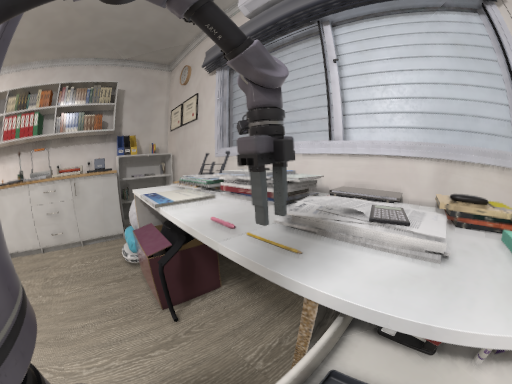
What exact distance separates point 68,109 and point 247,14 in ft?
8.324

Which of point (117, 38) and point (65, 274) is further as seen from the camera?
point (117, 38)

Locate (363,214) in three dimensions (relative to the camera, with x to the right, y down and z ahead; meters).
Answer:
(0.304, 0.064, 0.493)

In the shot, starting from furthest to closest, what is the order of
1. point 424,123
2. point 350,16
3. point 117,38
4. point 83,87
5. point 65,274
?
point 83,87
point 117,38
point 65,274
point 350,16
point 424,123

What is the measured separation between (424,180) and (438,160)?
0.126 m

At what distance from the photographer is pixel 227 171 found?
118.4 centimetres

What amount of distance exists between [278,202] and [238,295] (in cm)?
108.7

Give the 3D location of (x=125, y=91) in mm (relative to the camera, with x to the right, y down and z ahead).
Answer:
(-2012, -1550, 2265)

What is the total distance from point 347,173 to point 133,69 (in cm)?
333.0

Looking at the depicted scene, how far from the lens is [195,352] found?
2.310ft

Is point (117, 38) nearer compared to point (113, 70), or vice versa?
point (117, 38)

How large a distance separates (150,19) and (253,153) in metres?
2.485

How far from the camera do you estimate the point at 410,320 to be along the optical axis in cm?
15.8

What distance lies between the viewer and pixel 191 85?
2.198 metres

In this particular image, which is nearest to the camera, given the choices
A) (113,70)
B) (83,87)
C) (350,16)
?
(350,16)

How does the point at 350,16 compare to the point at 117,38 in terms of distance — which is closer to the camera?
the point at 350,16

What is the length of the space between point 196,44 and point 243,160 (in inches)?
106.39

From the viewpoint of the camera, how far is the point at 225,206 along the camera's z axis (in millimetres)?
826

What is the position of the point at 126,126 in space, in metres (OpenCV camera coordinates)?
(-1.963, -0.993, 2.398)

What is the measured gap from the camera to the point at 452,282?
19.1 centimetres

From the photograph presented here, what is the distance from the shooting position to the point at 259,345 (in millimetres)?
777

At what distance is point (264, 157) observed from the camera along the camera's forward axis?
304mm

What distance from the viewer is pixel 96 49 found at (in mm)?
1530
